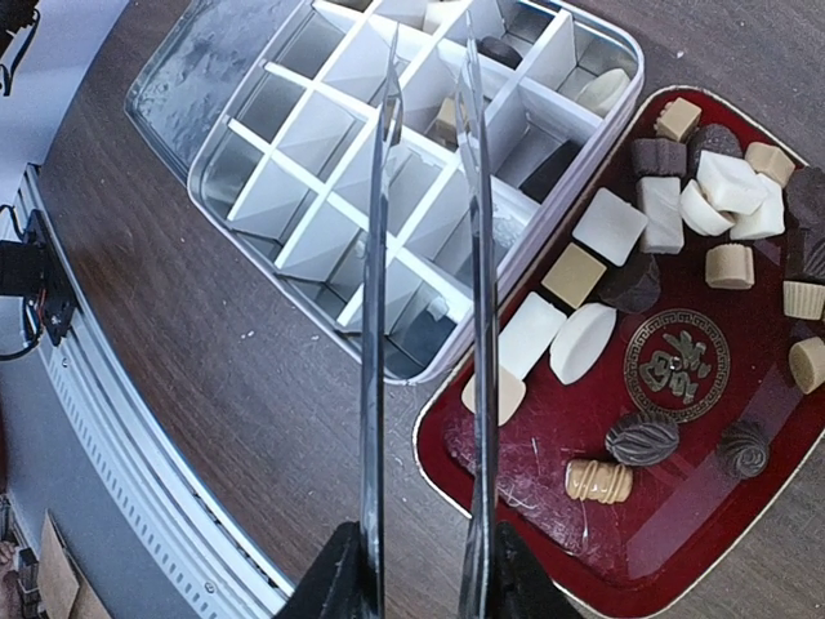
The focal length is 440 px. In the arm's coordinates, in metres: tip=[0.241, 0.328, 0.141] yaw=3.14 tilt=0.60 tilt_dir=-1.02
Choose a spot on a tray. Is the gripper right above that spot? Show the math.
Tray: at (628, 557)
Going straight down, the gripper lands at: (510, 434)
Offset right in the picture ≈ 0.065 m
Offset up in the picture ≈ -0.071 m
Picture right, in the arm's axes = (cos(yaw), sin(yaw)) = (cos(3.14), sin(3.14)) = (-1.000, 0.002)
Picture up, in the arm's axes = (-sin(yaw), cos(yaw)) = (-0.002, -1.000)
Move = offset right × picture right + offset up × picture up = 0.065 × (-1.000, 0.002) + (-0.071) × (-0.002, -1.000) = (-0.065, 0.071) m
Target = tip + move = (0.241, 0.328) + (-0.065, 0.071) = (0.176, 0.399) m
Distance to move = √((-0.065)² + 0.071²) = 0.096 m
Lined up (within 0.02 m)? 0.096 ≥ 0.02, so no
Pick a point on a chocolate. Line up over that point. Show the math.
Chocolate: at (743, 450)
Going straight down, the gripper lands at: (510, 434)
Offset right in the picture ≈ 0.115 m
Offset up in the picture ≈ -0.009 m
Picture right, in the arm's axes = (cos(yaw), sin(yaw)) = (cos(3.14), sin(3.14)) = (-1.000, 0.002)
Picture up, in the arm's axes = (-sin(yaw), cos(yaw)) = (-0.002, -1.000)
Move = offset right × picture right + offset up × picture up = 0.115 × (-1.000, 0.002) + (-0.009) × (-0.002, -1.000) = (-0.115, 0.009) m
Target = tip + move = (0.241, 0.328) + (-0.115, 0.009) = (0.126, 0.337) m
Distance to move = √((-0.115)² + 0.009²) = 0.115 m
Lined up already (within 0.02 m)? 0.115 ≥ 0.02, so no
